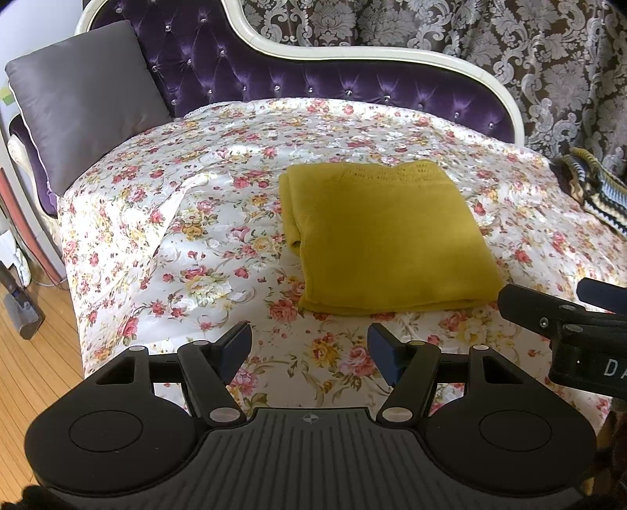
Who's farther from the camera here, the grey cushion at (x=82, y=102) or the mustard-yellow knit garment at (x=386, y=239)? Return JSON.
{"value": "grey cushion"}
From the purple tufted backrest at (x=298, y=75), how far is the mustard-yellow knit garment at (x=386, y=239), in cm? Return JSON.
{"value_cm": 59.9}
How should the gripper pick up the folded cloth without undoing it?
Pinch all the layers together, lift gently
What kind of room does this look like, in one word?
Bedroom
What's the straight distance from the spot at (x=446, y=336) over to the grey cushion at (x=82, y=102), in cm? Return JSON.
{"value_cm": 72.1}
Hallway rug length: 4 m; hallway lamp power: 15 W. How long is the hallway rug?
The hallway rug is 4 m long.
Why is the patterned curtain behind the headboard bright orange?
The curtain isn't orange; it is grey with a pale ornate pattern.
Camera-to-purple tufted backrest at (x=298, y=75) range, in cm? Return JSON.
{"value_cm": 64.5}
